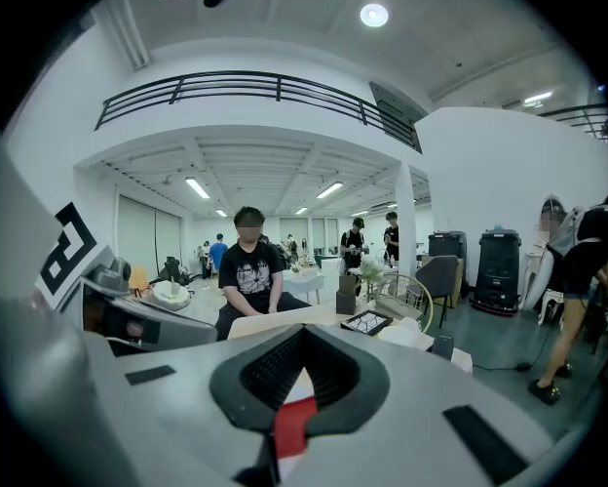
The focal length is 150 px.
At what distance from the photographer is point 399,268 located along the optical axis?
230.9 cm

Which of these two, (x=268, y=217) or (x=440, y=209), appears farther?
(x=268, y=217)

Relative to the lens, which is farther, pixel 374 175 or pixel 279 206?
pixel 279 206

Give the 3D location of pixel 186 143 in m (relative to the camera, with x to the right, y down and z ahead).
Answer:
(-1.597, -1.362, 1.486)

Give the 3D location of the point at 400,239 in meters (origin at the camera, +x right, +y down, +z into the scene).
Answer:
(1.719, -0.080, 2.324)

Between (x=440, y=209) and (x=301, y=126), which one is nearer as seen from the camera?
(x=301, y=126)

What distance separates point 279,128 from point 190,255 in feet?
16.40

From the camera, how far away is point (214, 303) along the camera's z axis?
284.9cm

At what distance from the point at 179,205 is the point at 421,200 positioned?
25.475 ft

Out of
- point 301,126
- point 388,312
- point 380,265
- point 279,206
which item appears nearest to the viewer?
point 380,265

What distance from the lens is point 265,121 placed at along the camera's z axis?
1432mm

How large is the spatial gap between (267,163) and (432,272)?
3.04 metres

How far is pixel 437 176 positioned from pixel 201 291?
248.49 inches

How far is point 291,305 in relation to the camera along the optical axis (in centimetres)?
94.1

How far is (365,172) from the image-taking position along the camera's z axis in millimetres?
3217

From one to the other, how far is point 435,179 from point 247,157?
11.908 ft

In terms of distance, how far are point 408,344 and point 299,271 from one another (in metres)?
2.11

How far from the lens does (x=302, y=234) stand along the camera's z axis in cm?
543.9

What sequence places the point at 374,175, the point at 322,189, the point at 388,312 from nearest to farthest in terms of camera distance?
the point at 388,312
the point at 374,175
the point at 322,189

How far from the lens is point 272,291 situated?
1.01 meters

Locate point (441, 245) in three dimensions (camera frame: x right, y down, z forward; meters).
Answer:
(2.100, 0.012, 1.742)

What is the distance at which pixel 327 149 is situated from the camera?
2356 millimetres

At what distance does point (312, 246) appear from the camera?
5354 millimetres
